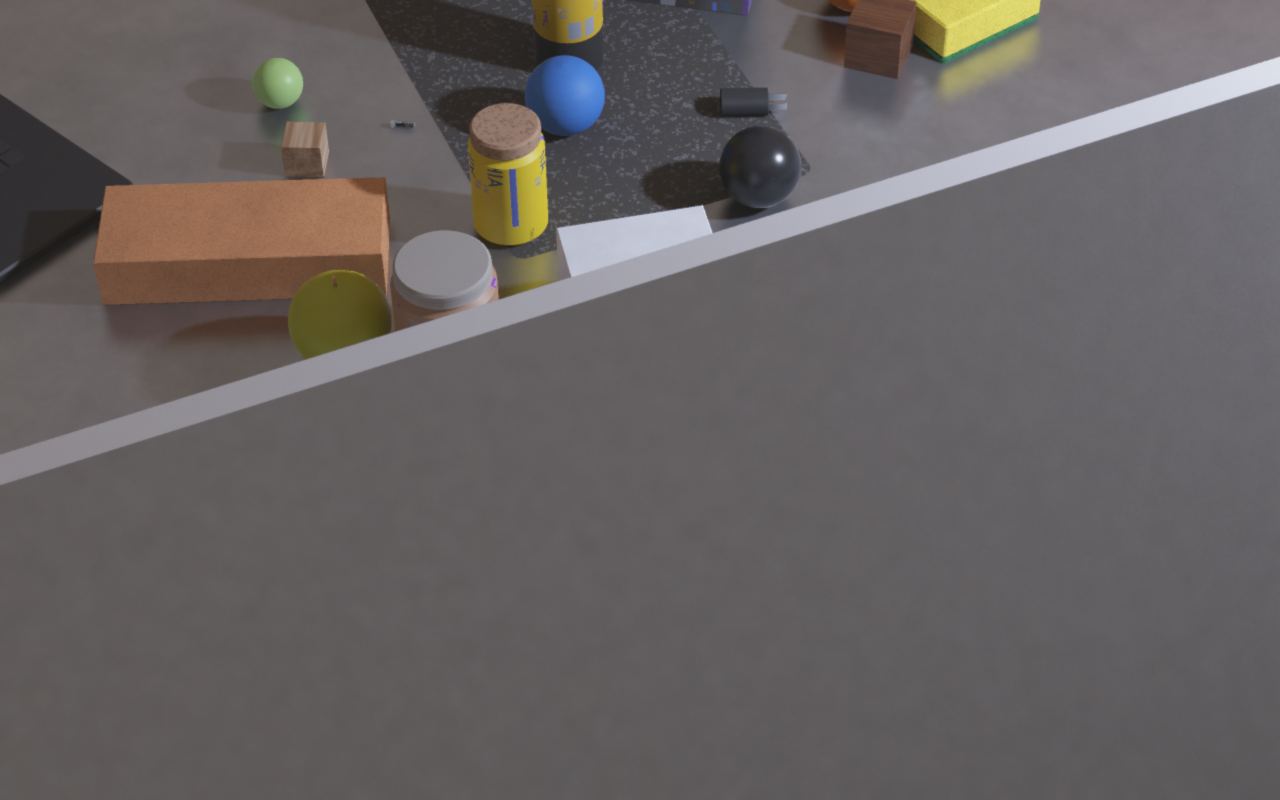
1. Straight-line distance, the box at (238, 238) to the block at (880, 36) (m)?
0.58 metres.
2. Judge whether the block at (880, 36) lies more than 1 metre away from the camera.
Yes.
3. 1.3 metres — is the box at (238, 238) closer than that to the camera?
No.
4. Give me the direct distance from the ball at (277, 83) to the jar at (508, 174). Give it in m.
0.27 metres.
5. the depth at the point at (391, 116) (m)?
2.14 metres.
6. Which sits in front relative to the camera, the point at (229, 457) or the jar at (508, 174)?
The point at (229, 457).
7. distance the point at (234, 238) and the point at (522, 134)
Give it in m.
0.24 metres.
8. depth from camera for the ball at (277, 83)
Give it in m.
2.11 metres.
